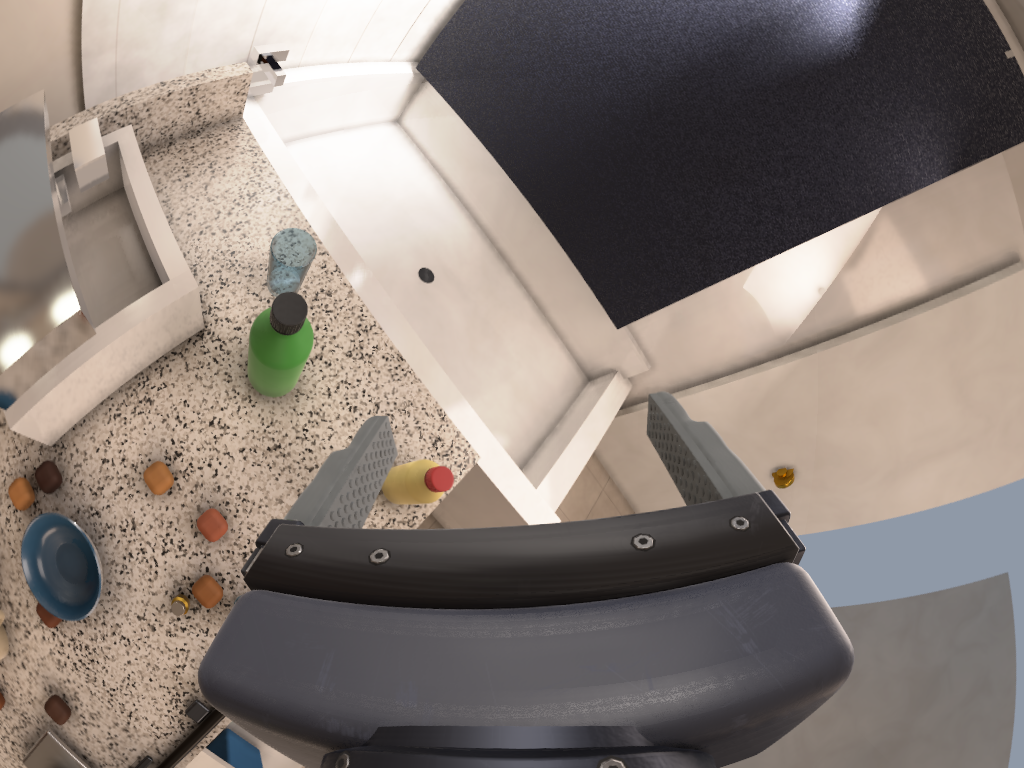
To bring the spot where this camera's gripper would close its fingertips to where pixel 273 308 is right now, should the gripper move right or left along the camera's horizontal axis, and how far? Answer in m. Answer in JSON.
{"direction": "left", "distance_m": 0.207}

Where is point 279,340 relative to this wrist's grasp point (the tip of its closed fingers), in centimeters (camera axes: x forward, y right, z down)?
(15.4, -21.9, -5.8)

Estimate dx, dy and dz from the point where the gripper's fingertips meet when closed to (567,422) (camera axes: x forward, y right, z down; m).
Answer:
(1.407, 0.223, 0.139)

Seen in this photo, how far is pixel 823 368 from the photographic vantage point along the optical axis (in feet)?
3.594

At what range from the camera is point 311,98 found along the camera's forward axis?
102.3 cm

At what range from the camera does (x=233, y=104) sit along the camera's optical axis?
41.5cm

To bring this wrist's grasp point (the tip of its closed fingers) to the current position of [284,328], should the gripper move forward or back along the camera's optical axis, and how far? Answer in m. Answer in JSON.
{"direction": "forward", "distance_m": 0.133}

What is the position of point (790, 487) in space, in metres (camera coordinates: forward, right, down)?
(1.419, 1.271, 0.472)

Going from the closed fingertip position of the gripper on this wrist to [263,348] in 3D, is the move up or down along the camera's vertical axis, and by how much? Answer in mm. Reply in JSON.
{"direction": "up", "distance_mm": 51}

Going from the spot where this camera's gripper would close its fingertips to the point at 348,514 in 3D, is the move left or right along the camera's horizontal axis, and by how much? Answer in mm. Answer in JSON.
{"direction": "left", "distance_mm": 56}

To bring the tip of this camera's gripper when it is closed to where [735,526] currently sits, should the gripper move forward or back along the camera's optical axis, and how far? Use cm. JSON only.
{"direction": "back", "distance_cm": 9.9}

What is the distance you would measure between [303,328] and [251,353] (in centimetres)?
6.4

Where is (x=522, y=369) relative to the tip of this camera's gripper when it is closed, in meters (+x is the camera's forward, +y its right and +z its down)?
(1.430, 0.040, -0.077)

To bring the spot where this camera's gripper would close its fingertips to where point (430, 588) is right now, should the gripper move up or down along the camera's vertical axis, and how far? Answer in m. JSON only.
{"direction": "down", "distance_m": 0.018}

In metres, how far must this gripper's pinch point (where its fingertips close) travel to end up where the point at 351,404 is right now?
0.390

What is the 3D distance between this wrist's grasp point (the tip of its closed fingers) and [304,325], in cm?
28.2

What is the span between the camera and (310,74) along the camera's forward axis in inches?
36.61

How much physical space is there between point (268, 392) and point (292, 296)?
163 millimetres

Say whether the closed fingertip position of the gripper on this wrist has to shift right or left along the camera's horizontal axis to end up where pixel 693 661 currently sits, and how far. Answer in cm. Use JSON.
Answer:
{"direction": "right", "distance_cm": 2.2}

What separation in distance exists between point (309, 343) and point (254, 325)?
0.061 meters
